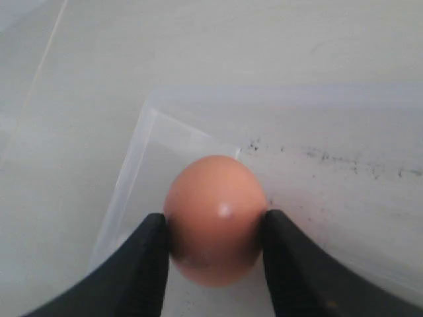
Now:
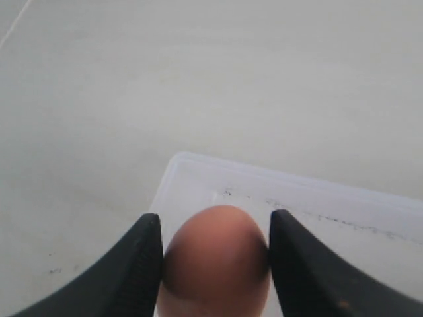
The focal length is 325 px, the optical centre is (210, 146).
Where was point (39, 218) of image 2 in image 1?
[71, 246]
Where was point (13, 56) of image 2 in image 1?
[52, 68]
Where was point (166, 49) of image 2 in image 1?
[184, 13]
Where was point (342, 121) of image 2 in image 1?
out of view
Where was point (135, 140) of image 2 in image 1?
[155, 140]
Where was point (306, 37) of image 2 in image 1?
out of view
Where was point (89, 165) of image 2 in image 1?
[112, 178]
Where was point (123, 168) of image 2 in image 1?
[145, 178]
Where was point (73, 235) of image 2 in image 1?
hidden
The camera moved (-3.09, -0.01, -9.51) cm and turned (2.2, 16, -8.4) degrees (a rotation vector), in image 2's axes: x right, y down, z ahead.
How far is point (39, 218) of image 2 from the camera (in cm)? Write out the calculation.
In image 1: (71, 246)
Lens distortion: small
Corrected for the turn = (71, 246) rotated by (-2.2, -16, 8.4) degrees = (-76, 247)
Shift in x = -76 − 39 = -115 px
Pixels from centre = -76 − 210 = -286 px
Depth = (focal length × move right − pixels from centre × move ahead) / shift = (325 × (-3.09) − (-286) × (-9.51)) / (-115) = (-1004.25 − 2719.86) / (-115) = -3724.11 / (-115) = 32.4 cm
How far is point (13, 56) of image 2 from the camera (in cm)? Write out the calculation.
In image 1: (52, 68)
Lens distortion: small
Corrected for the turn = (52, 68) rotated by (-2.2, -16, 8.4) degrees = (-62, 33)
Shift in x = -62 − 13 = -75 px
Pixels from centre = -62 − 210 = -272 px
Depth = (focal length × move right − pixels from centre × move ahead) / shift = (325 × (-3.09) − (-272) × (-9.51)) / (-75) = (-1004.25 − 2586.72) / (-75) = -3590.97 / (-75) = 47.9 cm
